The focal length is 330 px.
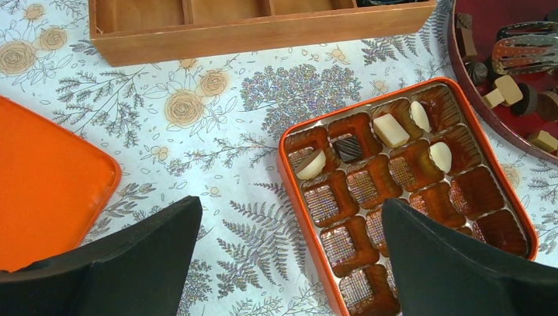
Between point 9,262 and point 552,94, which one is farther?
point 552,94

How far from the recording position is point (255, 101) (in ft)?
1.167

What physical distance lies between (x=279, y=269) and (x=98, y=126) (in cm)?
22.9

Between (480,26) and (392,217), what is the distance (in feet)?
1.223

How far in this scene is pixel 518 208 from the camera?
0.280m

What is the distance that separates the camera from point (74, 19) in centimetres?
37.2

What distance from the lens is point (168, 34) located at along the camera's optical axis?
322mm

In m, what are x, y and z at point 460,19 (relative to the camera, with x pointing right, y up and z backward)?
(0.209, 0.159, -0.371)

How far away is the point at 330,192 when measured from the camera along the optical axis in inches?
12.86

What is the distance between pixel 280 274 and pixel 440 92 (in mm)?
235

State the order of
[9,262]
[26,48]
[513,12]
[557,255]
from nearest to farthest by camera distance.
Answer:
[9,262] < [557,255] < [26,48] < [513,12]

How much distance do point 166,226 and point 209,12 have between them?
32.5cm

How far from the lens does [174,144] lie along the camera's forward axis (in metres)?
0.340

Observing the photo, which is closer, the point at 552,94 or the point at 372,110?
the point at 372,110

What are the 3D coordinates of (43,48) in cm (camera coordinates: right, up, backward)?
(-24.7, 11.5, -36.1)

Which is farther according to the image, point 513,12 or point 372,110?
point 513,12

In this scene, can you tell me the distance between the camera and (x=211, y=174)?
1.096ft

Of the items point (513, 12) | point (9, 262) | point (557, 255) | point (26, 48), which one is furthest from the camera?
point (513, 12)

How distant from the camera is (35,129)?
335mm

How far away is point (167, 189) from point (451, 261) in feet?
0.951

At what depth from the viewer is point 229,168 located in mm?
336

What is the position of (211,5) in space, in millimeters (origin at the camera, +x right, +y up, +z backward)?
(-75, 172, -379)

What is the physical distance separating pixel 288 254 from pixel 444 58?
0.933ft
